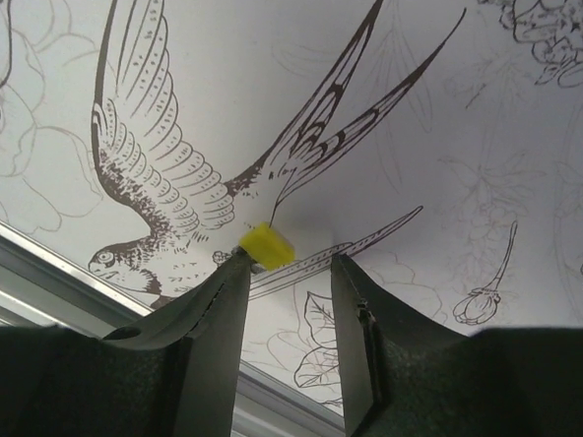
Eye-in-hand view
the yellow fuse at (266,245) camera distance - 5.6 in.
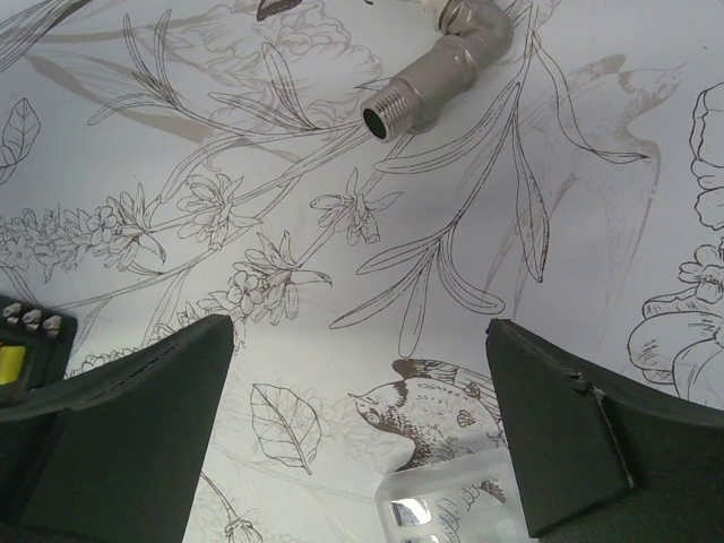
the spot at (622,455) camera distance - 2.9 in.
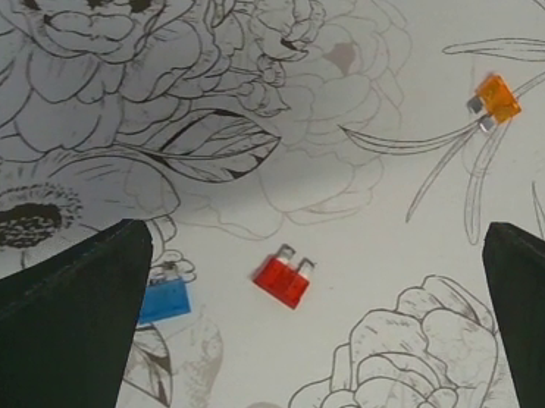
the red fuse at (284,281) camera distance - 8.8 in.
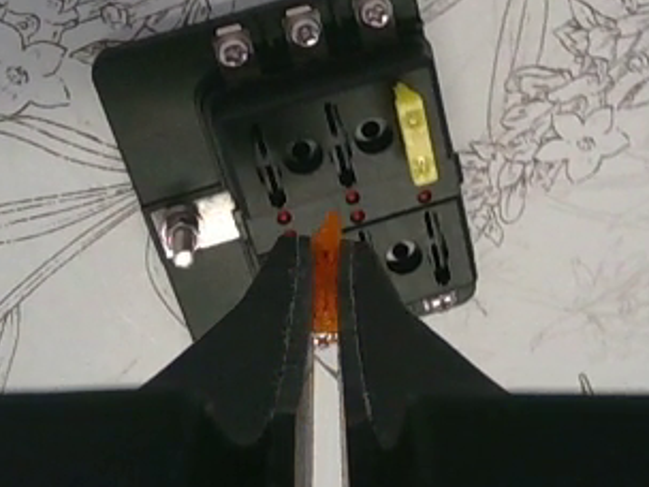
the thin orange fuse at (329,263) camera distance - 5.3 in.
